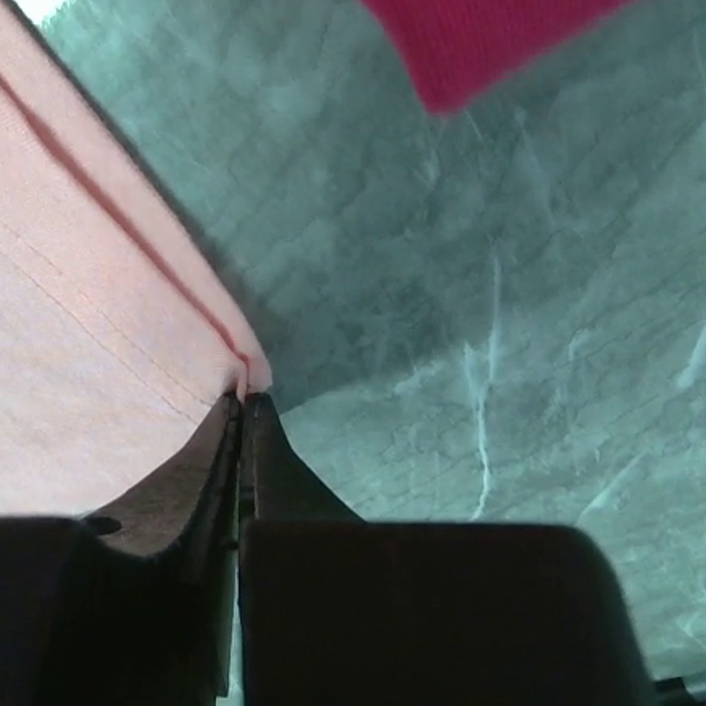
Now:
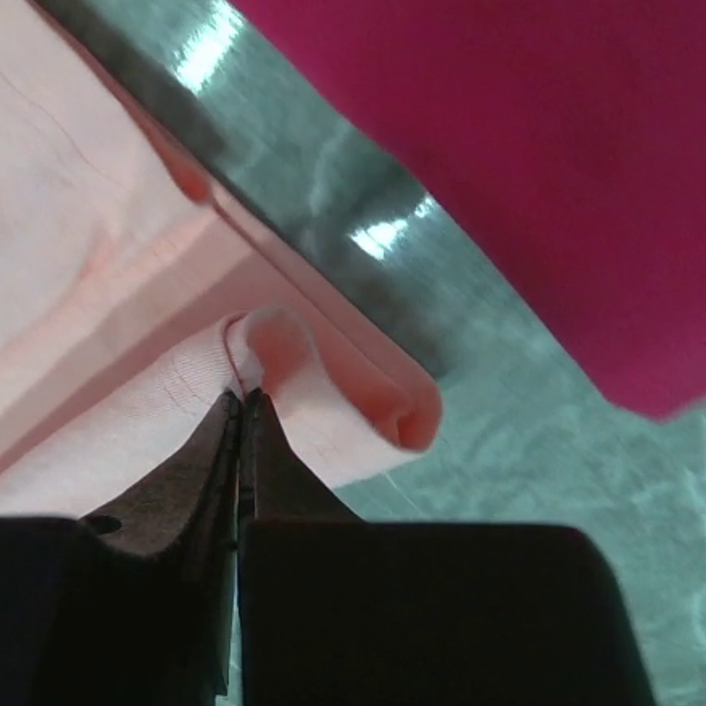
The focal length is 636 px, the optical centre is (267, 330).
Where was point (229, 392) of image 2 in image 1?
moved
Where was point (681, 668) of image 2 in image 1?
hidden
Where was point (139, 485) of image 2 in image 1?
on the gripper
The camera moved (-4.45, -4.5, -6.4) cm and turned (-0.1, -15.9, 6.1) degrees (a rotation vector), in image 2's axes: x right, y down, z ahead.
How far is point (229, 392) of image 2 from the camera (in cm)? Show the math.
Same point in image 1: it moved, so can't triangulate
Depth ≈ 14.5 cm
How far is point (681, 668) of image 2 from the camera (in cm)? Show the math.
Same point in image 1: hidden, so can't triangulate
Depth ≈ 24.8 cm
